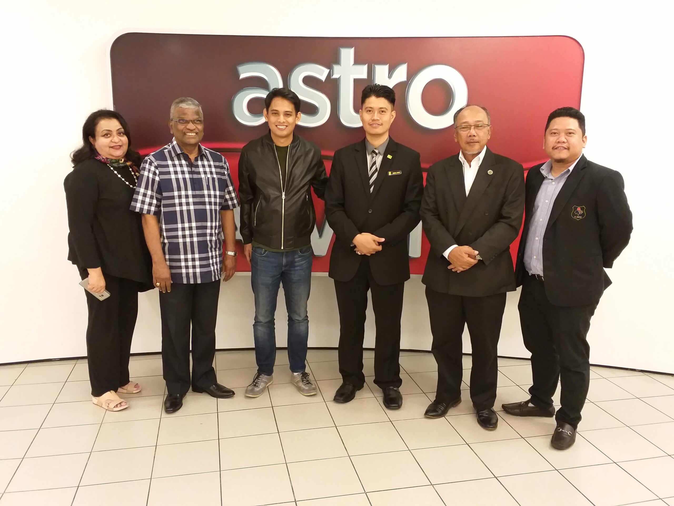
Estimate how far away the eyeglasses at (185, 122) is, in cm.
263.5
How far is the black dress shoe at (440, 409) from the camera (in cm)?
284.4
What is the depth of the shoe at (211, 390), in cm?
298.8
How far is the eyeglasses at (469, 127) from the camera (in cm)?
241.2
